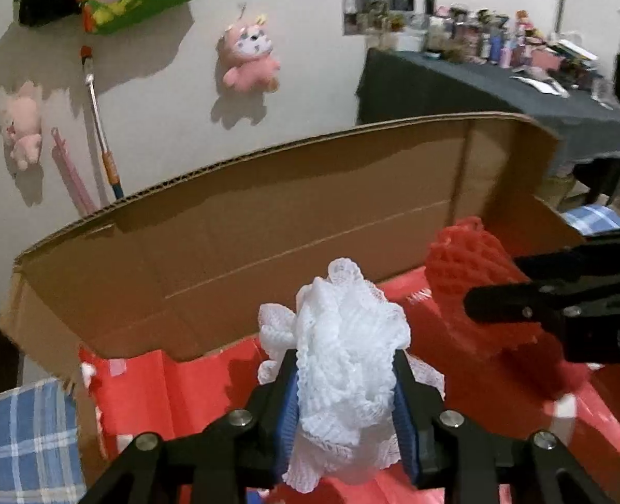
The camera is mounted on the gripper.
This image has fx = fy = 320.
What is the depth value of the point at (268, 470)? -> 61 mm
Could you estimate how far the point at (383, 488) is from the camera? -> 144 mm
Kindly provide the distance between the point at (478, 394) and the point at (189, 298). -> 199 mm
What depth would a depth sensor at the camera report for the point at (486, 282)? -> 147 mm
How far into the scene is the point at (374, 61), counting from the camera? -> 949 mm
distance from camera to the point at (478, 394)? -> 180 mm
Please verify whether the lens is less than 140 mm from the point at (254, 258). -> No
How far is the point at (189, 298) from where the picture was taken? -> 179 mm
